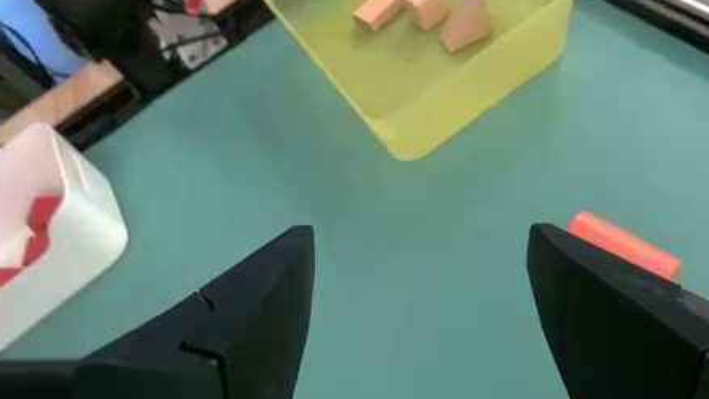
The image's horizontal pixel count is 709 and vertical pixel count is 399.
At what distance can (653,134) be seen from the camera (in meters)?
0.348

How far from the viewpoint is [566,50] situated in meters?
0.412

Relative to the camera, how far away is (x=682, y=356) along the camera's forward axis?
0.061 meters

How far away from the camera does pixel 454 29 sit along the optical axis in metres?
0.448

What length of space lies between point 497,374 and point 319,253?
158mm

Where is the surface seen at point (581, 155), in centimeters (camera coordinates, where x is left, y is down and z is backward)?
(-16.2, -3.1, -36.2)

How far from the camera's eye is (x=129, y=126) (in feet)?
1.906

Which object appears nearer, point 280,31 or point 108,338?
point 108,338

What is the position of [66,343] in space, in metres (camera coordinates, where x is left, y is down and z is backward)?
(0.239, 0.119, -0.457)

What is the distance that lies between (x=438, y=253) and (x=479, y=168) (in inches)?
2.91

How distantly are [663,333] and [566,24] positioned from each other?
1.221ft

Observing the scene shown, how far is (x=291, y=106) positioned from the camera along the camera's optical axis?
0.499 metres

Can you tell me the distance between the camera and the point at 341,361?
14.01 inches

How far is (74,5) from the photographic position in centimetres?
46.0

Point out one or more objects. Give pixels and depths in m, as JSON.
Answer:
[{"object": "yellow-green tray", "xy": [476, 87], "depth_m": 0.381}]

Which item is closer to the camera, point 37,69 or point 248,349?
point 248,349

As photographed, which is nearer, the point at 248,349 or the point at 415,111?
the point at 248,349

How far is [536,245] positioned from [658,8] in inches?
14.87
